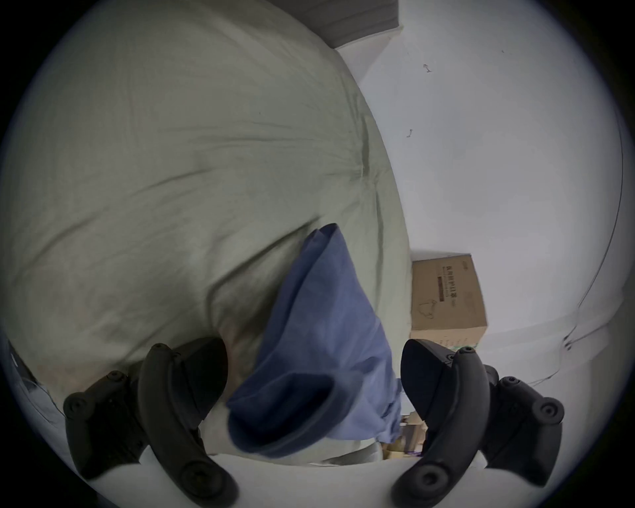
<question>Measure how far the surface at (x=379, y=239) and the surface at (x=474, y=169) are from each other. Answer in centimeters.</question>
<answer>Best guess: 98.7 centimeters.</answer>
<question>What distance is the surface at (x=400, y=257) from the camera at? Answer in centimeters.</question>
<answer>Roughly 67.2 centimeters.</answer>
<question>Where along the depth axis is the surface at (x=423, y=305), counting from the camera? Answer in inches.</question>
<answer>The depth is 40.8 inches.</answer>
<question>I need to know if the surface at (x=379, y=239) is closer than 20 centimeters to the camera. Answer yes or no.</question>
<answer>no</answer>
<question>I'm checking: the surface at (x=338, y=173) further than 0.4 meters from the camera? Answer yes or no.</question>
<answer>no</answer>
